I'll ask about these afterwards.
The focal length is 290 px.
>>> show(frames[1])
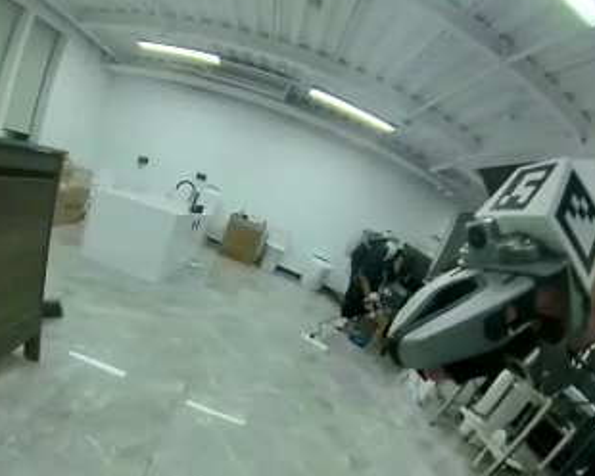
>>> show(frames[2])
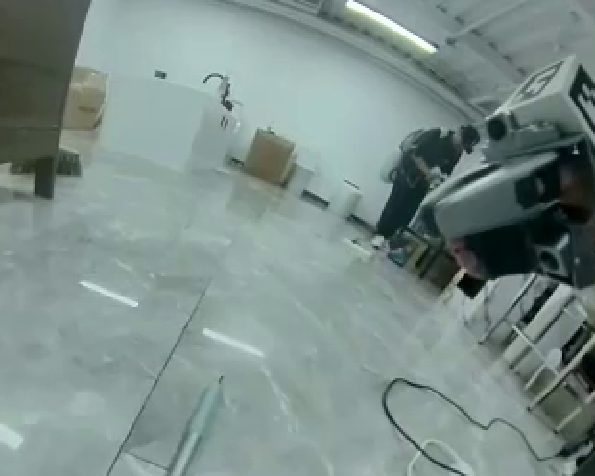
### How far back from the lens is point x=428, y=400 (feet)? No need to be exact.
Approximately 2 feet.

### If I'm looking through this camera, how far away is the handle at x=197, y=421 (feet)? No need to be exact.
Approximately 1 foot.

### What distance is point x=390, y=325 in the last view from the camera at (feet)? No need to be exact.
Approximately 4 feet.

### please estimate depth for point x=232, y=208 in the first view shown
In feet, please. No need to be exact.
Approximately 17 feet.

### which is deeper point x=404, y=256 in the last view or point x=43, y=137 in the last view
Point x=404, y=256 in the last view.

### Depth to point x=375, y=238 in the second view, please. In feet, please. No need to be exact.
Approximately 11 feet.

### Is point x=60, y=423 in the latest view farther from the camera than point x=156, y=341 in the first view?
No.

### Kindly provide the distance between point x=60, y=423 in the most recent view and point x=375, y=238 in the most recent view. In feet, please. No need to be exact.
Approximately 11 feet.

